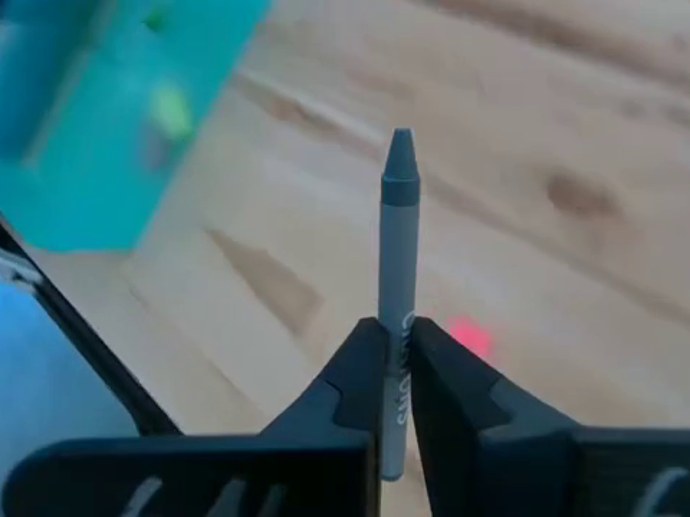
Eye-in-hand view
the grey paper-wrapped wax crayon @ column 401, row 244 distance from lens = 3.7 inches.
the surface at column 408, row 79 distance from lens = 10.9 inches.
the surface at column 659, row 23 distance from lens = 8.7 inches.
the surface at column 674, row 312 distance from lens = 7.9 inches.
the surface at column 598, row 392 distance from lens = 8.2 inches.
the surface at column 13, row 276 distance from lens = 16.0 inches.
